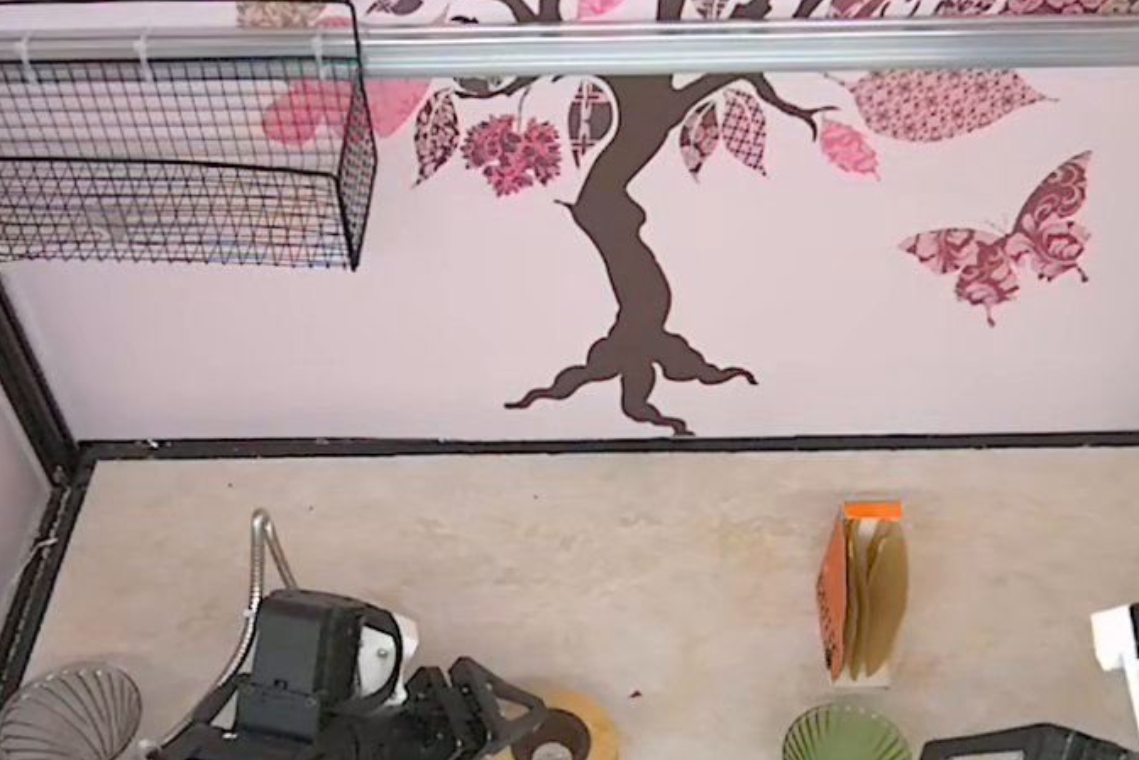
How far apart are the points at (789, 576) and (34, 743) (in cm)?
65.4
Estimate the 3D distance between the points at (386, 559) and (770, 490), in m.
0.38
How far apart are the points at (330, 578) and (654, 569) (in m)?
0.30
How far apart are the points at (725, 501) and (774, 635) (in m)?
0.16
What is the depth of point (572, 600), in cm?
111.5
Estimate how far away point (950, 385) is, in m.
1.23
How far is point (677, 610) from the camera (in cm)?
112.0
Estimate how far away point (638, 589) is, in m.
1.12
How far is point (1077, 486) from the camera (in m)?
1.21
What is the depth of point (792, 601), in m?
1.12
